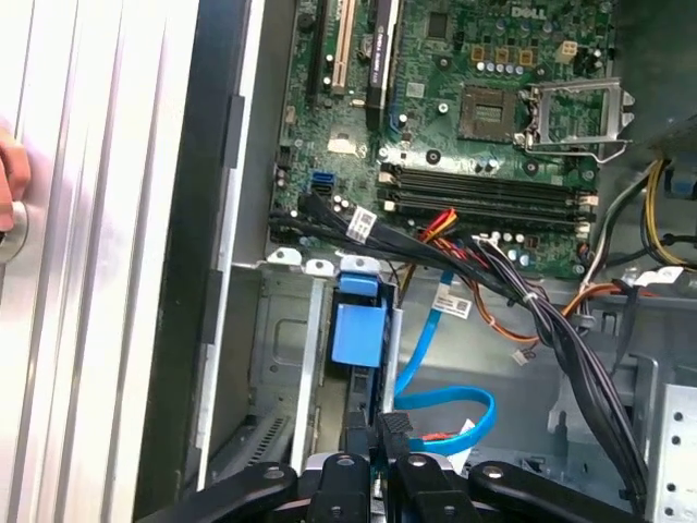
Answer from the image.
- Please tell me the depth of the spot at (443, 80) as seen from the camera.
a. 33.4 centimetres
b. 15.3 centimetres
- a. 33.4 centimetres
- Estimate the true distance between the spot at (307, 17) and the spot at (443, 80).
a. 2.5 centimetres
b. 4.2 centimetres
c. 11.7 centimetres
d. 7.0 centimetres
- c. 11.7 centimetres
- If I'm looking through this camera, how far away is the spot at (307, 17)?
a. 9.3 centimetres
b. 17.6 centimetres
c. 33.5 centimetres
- c. 33.5 centimetres
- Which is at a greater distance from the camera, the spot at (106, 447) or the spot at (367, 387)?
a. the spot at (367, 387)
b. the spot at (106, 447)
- b. the spot at (106, 447)
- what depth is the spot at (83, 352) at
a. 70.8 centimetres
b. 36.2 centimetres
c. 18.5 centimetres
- b. 36.2 centimetres
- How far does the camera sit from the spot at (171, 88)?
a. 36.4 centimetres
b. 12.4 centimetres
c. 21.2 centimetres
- a. 36.4 centimetres
